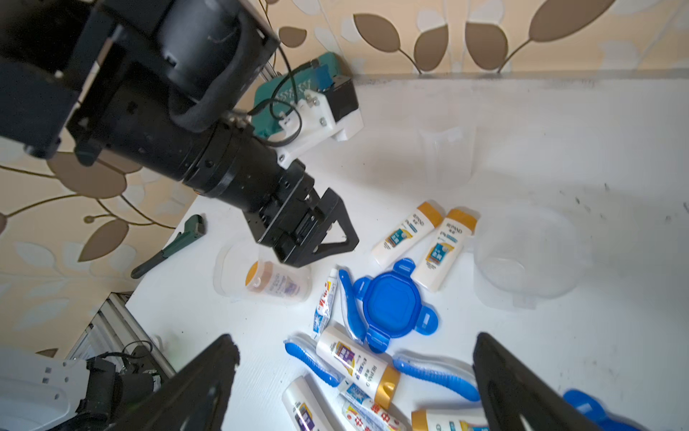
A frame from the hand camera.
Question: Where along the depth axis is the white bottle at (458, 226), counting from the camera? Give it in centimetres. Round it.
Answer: 37 centimetres

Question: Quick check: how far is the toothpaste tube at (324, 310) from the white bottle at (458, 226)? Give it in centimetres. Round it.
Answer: 25 centimetres

